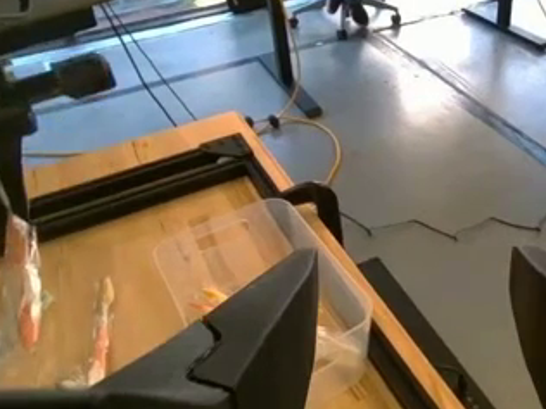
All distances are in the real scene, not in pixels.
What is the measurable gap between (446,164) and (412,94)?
645 millimetres

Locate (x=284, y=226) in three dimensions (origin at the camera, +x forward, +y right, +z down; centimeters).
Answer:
(64.9, 1.6, 2.5)

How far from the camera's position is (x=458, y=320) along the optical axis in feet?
5.183

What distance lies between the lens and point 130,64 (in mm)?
3377

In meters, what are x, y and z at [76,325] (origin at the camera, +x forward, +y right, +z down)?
(0.608, -0.191, 0.120)

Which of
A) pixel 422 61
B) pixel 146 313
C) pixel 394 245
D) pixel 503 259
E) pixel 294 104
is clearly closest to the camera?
pixel 146 313

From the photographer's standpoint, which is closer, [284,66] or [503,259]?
[503,259]

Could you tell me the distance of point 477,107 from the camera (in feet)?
8.211

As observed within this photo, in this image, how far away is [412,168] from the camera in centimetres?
220.1

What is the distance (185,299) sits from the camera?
60.8cm

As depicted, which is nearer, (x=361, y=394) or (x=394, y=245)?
(x=361, y=394)

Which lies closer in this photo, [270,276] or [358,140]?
[270,276]

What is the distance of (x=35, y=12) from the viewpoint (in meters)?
1.001

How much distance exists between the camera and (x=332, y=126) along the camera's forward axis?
254.2cm

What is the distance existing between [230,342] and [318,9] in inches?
150.44

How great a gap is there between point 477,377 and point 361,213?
77.5 centimetres

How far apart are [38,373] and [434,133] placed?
6.864 feet

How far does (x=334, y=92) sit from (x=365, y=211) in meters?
0.982

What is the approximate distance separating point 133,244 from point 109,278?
0.181 ft

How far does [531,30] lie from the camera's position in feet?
10.142

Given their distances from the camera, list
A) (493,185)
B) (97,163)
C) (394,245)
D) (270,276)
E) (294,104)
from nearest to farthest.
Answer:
(270,276) < (97,163) < (394,245) < (493,185) < (294,104)

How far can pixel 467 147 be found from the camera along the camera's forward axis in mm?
2261

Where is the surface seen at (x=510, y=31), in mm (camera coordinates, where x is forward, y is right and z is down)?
(3060, 1394, -1017)
